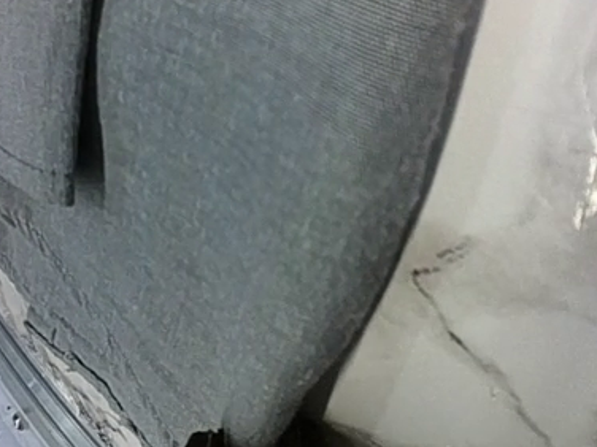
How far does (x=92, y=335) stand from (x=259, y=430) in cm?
6.7

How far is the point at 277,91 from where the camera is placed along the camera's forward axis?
0.070 metres

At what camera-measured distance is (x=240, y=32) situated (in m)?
0.073

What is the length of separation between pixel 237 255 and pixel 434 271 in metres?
0.031

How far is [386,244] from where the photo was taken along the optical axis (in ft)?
0.236

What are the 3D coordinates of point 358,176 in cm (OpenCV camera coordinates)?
(0.7, -0.6, 6.7)

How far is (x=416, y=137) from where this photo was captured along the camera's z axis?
6.3cm

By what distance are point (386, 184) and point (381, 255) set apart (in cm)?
1.1

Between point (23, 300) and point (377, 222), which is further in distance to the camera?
point (23, 300)

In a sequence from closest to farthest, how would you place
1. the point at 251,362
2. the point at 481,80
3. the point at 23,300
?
1. the point at 481,80
2. the point at 251,362
3. the point at 23,300

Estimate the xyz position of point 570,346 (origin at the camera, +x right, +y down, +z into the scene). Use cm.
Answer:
(3.4, 1.5, 6.1)

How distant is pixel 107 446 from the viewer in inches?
6.97

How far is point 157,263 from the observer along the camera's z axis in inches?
4.03

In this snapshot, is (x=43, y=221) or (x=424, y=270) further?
(x=43, y=221)

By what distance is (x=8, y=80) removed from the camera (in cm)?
10.9

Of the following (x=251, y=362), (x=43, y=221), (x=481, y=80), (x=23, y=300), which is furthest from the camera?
(x=23, y=300)

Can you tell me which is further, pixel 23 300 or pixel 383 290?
pixel 23 300

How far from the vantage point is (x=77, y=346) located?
0.154 metres

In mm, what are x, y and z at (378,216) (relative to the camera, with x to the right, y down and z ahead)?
(10, -1, 69)

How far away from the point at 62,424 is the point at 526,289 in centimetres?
20.9

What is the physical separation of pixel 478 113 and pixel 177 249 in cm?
5.9

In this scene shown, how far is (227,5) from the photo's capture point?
2.88 inches

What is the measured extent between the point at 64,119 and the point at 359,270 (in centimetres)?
6.6
